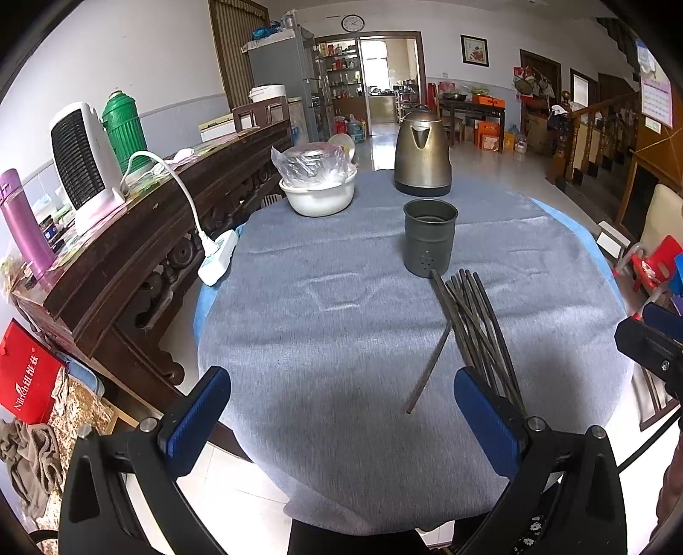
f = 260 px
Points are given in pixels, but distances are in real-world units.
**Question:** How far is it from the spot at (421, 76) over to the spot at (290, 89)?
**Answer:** Roughly 243.1 cm.

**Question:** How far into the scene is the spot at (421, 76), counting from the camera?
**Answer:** Estimated at 302.1 cm.

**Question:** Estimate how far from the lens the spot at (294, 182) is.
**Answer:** Somewhere near 50.2 cm.

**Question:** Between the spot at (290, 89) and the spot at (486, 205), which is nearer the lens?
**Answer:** That's the spot at (486, 205).

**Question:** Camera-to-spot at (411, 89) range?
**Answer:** I'd say 352.9 cm.

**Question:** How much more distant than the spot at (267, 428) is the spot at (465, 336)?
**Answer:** Estimated 4.8 cm.

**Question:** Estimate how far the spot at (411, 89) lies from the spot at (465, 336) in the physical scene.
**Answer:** It's about 503.0 cm.

